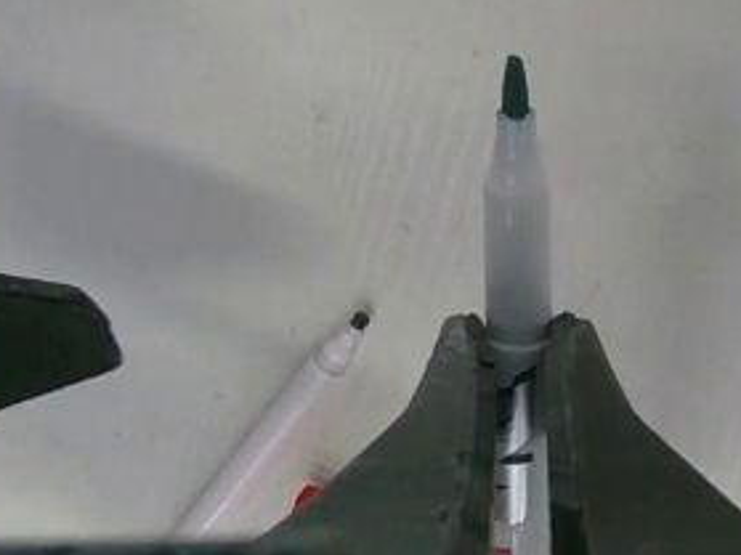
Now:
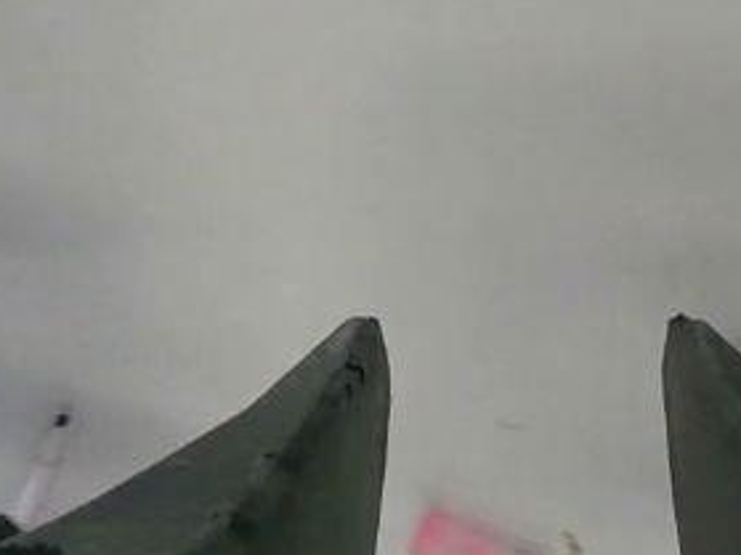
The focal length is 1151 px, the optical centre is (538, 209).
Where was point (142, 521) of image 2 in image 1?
on the gripper
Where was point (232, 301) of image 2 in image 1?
[629, 224]
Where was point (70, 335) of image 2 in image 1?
[385, 212]
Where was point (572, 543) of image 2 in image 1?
out of view
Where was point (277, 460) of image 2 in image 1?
on the gripper
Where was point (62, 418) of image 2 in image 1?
[359, 318]
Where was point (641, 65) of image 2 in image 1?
out of view
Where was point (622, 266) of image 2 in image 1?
out of view
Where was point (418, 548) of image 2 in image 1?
out of view
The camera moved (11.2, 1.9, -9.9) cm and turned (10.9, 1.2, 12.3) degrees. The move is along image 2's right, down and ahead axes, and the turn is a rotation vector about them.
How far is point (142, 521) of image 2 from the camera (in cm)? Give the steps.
Same point in image 1: it moves with the camera, so can't triangulate
Depth: about 8.2 cm
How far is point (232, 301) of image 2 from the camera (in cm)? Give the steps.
Same point in image 1: (629, 224)
Lens distortion: small
Corrected for the turn = (629, 224) rotated by (-10.9, -1.2, -12.3) degrees = (631, 427)
Shift in x = 631 - 232 = 399 px
Pixels from centre = 631 - 538 = 93 px
Depth = (focal length * move right - pixels from centre * move ahead) / shift = (1151 * 11.2 - 93 * (-9.9)) / 399 = (12891.2 - (-920.7)) / 399 = 13811.9 / 399 = 34.6 cm
